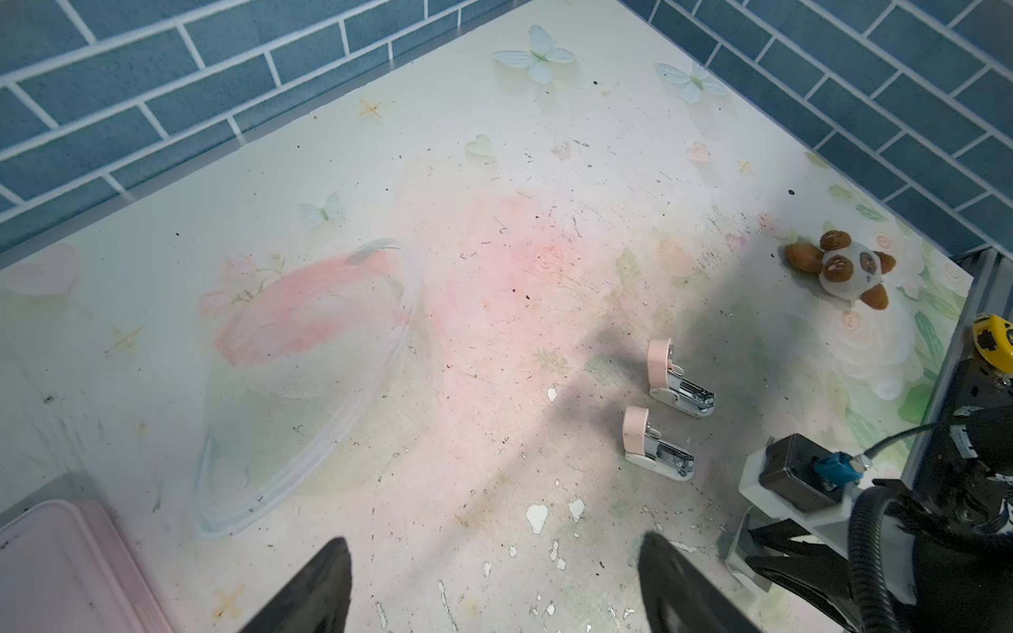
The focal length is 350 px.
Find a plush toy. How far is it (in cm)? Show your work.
Position in the image: (849, 267)
Endpoints: (828, 291), (854, 242)
Apparent size = sqrt((854 - 828)^2 + (291 - 242)^2) = 55 px
True size ≈ 6.0 cm
Depth = focal length * true size / apparent size = 350 * 6.0 / 55 = 38.2 cm
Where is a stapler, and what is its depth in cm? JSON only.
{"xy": [652, 453], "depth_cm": 30.7}
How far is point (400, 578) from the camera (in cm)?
26.9
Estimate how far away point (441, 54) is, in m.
0.470
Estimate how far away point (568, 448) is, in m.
0.320
